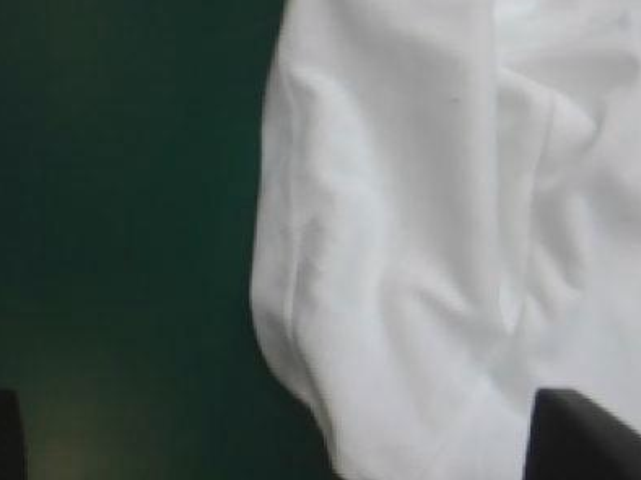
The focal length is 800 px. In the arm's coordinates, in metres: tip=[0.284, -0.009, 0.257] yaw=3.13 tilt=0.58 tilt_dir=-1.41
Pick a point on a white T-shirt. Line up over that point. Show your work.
White T-shirt: at (531, 127)
Going straight down, the gripper lands at: (332, 421)
Gap right in the image ≈ 0.075 m
Gap up in the image ≈ 0.102 m
Image right, in the arm's axes = (cos(yaw), sin(yaw)) = (cos(3.13), sin(3.13)) = (-1.000, 0.012)
Image up, in the arm's axes = (-sin(yaw), cos(yaw)) = (-0.012, -1.000)
Move = gap right × image right + gap up × image up = 0.075 × (-1.000, 0.012) + 0.102 × (-0.012, -1.000) = (-0.076, -0.101) m
Goal = tip + move = (0.284, -0.009) + (-0.076, -0.101) = (0.208, -0.110) m
Distance to move = √((-0.076)² + (-0.101)²) = 0.126 m
Lined up before the move (within 0.02 m)? 0.126 ≥ 0.02, so no
